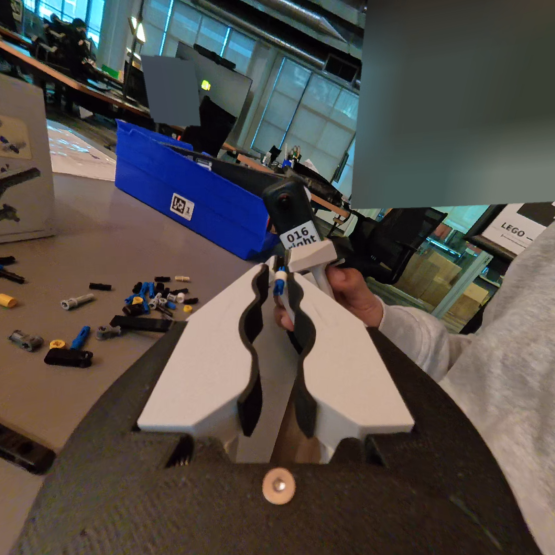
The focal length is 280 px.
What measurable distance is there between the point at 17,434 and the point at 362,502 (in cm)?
15.9

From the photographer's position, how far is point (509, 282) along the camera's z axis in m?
0.267

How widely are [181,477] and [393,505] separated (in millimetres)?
38

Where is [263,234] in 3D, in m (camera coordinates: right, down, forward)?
(-0.021, -0.066, 0.438)

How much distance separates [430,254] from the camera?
166.84 inches

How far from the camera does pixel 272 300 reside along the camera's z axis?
0.377 metres

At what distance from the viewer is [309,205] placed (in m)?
0.299

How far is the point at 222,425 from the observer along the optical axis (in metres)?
0.064

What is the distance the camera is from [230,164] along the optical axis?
0.477 meters

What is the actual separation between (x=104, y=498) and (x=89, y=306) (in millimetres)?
212

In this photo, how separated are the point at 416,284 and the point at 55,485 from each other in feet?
15.502

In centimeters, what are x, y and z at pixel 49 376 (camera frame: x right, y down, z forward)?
(-13.3, 5.8, 16.1)

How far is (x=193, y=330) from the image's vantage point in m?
0.092

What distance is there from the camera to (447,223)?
4862mm

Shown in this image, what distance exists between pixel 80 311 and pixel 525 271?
15.14 inches

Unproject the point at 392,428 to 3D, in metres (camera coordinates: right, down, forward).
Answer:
(0.027, 0.035, 0.061)

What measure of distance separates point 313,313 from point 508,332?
220 millimetres

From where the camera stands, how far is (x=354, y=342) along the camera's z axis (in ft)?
0.281
